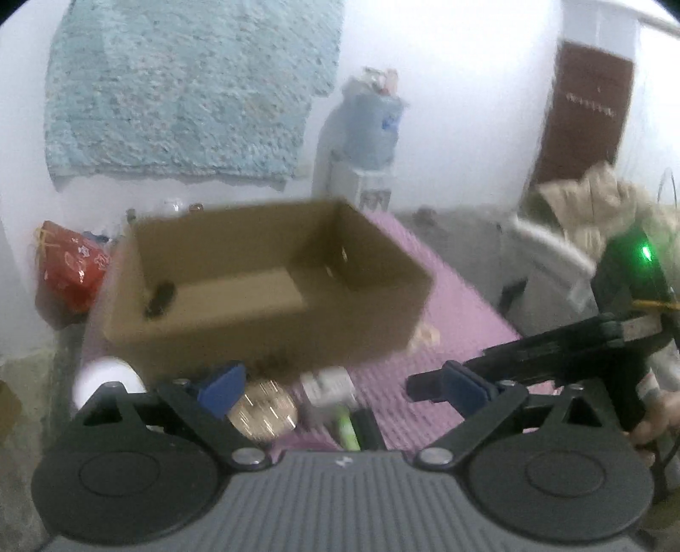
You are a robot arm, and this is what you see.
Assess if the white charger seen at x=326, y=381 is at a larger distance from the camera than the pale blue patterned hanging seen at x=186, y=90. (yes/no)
No.
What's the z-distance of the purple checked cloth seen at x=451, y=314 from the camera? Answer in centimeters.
About 45.5 cm.
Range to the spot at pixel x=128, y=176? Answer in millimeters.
About 1130 mm.
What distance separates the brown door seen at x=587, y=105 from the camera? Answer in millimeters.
About 1886 mm.
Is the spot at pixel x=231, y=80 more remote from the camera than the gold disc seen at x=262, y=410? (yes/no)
Yes.
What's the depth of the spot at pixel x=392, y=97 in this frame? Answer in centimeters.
About 135.2 cm.
